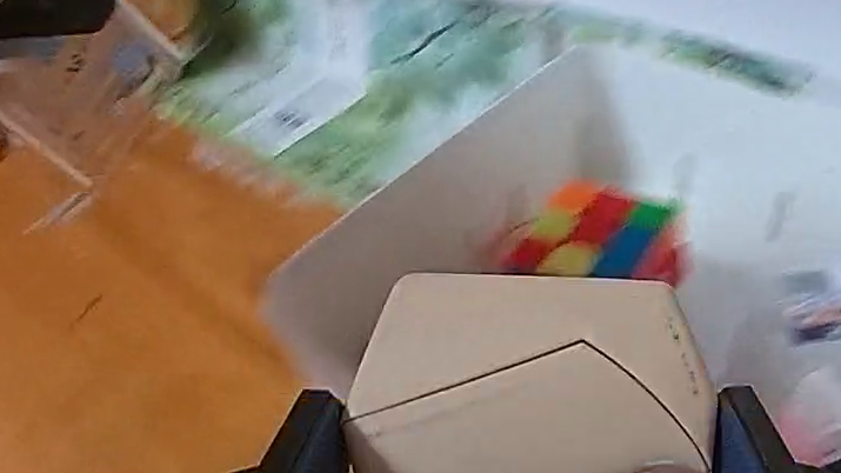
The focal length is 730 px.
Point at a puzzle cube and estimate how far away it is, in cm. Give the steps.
Location: (593, 228)
Edges: (527, 225), (681, 238)
Size in the image = sqrt((681 - 527)**2 + (238 - 225)**2) = 155 px
Physical size ~ 6.4 cm
Distance = focal length * physical size / size in the image = 730 * 6.4 / 155 = 30.1 cm
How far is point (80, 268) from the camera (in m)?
0.388
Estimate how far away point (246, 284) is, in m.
0.377
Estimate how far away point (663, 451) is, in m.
0.108
